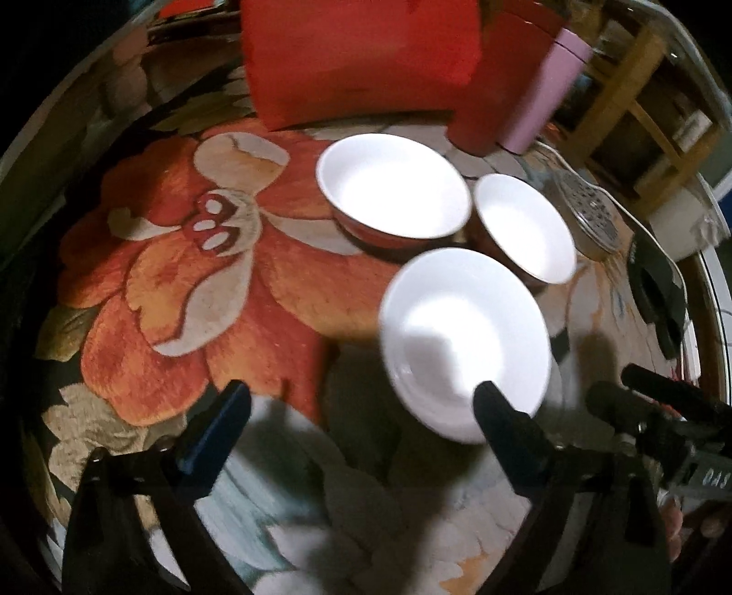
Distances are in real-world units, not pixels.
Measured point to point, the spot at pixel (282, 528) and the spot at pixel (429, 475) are 10.0cm apart.
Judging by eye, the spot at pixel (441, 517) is 14.6cm from the camera.
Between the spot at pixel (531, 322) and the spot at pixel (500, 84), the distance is 25.0cm.
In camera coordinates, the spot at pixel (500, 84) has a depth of 20.3cm.
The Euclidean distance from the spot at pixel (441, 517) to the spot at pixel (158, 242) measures 29.4cm.
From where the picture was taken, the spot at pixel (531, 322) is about 16.0cm away.
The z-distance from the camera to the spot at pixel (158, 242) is 17.8cm.
